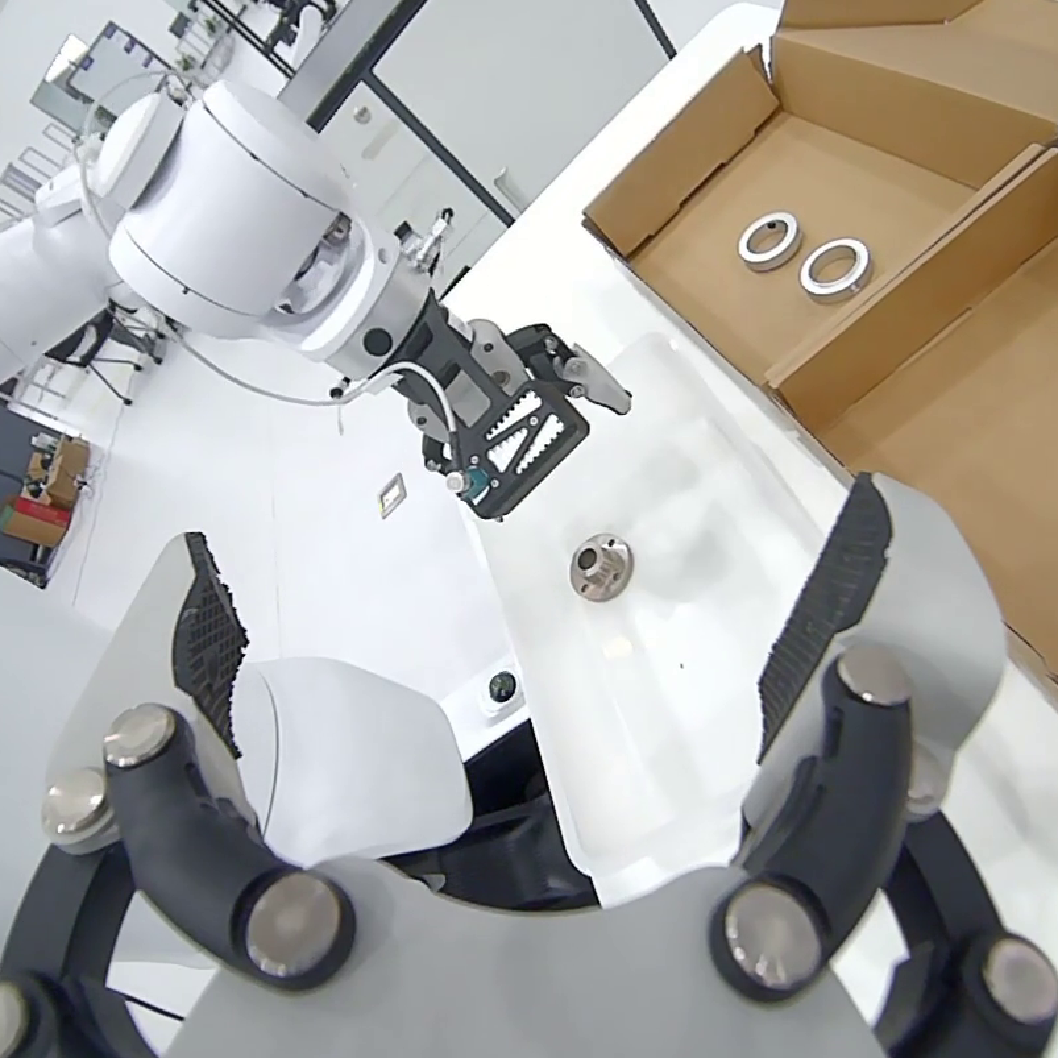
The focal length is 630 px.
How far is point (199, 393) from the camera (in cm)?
453.8
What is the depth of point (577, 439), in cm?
29.2
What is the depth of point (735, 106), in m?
0.580
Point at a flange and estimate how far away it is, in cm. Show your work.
Pixel: (601, 565)
Endpoints: (586, 598), (616, 538)
Size in pixels = √((616 - 586)² + (598 - 538)²) = 67 px
Physical size ≈ 5.3 cm
Depth = focal length × physical size / size in pixels = 630 × 5.3 / 67 = 49.8 cm
